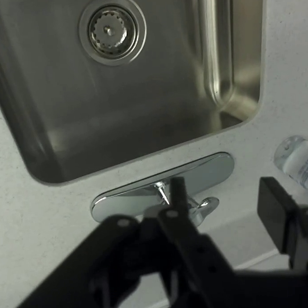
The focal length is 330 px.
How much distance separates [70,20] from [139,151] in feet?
0.780

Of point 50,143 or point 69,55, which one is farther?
point 50,143

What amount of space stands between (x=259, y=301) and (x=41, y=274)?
532 mm

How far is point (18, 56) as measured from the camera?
0.517 metres

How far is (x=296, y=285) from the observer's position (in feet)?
0.296

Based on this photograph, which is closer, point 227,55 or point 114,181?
point 114,181

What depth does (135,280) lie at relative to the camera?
12.0 cm

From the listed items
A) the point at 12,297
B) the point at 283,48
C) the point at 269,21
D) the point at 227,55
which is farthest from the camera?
the point at 227,55

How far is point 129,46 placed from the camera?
587mm

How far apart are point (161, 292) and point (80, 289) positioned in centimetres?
66.9

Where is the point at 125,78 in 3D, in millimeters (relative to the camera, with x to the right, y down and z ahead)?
(-52, -139, 606)

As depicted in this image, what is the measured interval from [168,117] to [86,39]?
216 mm

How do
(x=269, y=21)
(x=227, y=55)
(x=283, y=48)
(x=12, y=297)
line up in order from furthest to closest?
(x=227, y=55)
(x=12, y=297)
(x=283, y=48)
(x=269, y=21)

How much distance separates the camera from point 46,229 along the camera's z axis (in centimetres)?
50.4

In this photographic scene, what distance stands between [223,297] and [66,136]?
1.845 ft

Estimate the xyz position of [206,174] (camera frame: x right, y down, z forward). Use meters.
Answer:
(0.090, 0.035, 0.559)

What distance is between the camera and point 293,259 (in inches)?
5.11

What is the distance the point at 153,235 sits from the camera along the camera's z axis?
0.397 ft

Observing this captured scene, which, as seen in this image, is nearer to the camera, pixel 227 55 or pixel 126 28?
pixel 126 28

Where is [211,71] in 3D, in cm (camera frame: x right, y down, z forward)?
(11.2, -16.2, 63.8)

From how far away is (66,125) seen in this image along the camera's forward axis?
59.9 centimetres

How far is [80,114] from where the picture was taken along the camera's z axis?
60.1 centimetres

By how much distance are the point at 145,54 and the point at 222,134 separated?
20.5 cm
